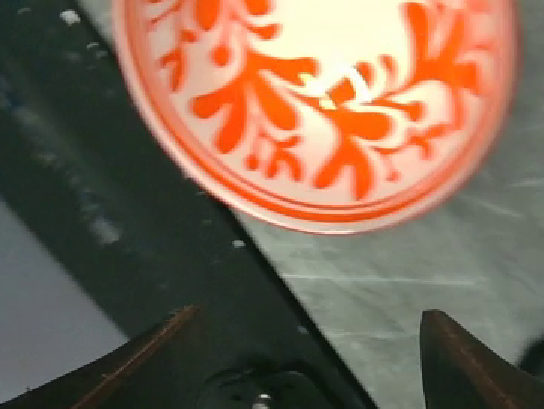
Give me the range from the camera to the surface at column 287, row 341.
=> 0.315 meters.
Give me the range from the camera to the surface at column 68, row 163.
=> 0.301 meters.
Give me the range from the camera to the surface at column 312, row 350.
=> 0.312 meters.
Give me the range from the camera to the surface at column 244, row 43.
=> 0.211 meters.
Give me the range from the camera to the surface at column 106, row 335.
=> 0.372 meters.
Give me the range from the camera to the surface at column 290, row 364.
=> 0.326 meters.
